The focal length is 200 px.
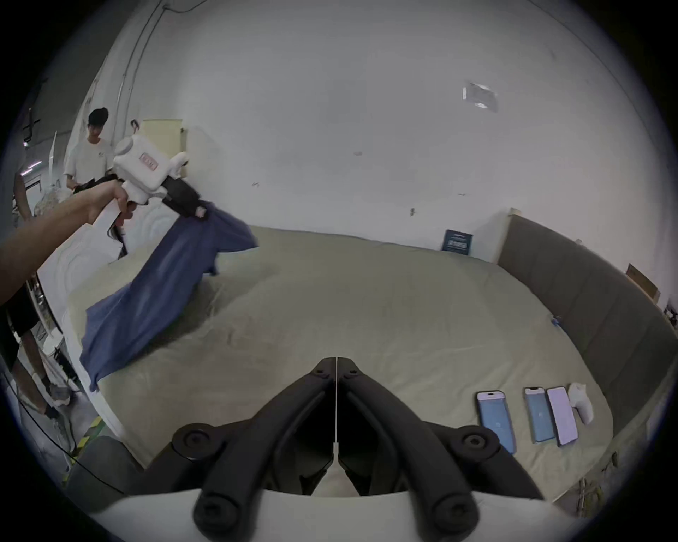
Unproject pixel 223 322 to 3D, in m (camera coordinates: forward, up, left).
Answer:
(0.421, -0.122, 0.278)

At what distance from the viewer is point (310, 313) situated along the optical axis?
1.613ft

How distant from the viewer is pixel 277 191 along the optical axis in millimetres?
1134

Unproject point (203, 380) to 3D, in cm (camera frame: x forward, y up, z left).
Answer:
(27.8, -20.2, 25.0)

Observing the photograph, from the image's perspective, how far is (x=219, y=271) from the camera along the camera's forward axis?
2.049 ft

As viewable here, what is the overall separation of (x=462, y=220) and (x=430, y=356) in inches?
36.40

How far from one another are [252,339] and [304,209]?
3.015ft

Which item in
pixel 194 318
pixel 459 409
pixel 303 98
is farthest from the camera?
pixel 303 98

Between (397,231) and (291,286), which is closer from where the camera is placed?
(291,286)

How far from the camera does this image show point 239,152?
1.064 meters

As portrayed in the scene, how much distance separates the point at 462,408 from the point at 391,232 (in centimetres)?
96.9

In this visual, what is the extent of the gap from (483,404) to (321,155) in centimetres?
122.2

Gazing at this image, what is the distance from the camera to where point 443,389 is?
307 millimetres

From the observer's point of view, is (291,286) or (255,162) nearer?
(291,286)

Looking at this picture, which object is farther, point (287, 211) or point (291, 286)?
point (287, 211)

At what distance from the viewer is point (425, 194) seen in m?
0.982

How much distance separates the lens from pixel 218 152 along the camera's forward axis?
1.083 metres

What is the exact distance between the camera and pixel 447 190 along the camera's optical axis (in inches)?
37.16

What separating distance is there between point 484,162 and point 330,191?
911 millimetres

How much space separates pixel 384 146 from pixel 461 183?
18.50 inches

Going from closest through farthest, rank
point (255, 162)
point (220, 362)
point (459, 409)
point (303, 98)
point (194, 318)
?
point (459, 409) < point (220, 362) < point (194, 318) < point (303, 98) < point (255, 162)

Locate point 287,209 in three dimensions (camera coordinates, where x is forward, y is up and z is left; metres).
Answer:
(1.170, 0.382, 0.314)

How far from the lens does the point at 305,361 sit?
360mm
